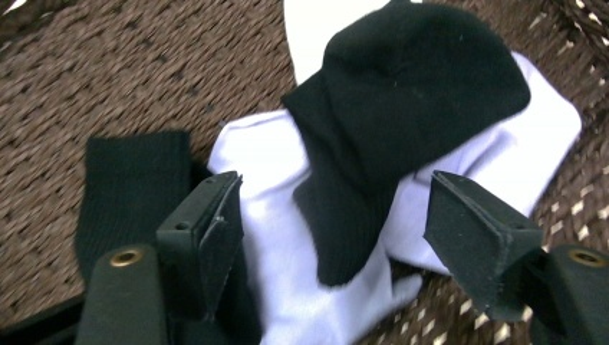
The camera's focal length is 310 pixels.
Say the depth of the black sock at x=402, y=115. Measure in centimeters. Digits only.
12.9

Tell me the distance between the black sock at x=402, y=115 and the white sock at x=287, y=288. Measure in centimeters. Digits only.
10.8

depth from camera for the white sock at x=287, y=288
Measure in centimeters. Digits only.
17.0

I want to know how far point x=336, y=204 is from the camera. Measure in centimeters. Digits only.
13.1

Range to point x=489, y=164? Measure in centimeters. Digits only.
14.5

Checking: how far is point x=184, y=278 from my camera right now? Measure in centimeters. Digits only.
7.0

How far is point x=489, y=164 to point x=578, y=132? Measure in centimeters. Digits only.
5.6

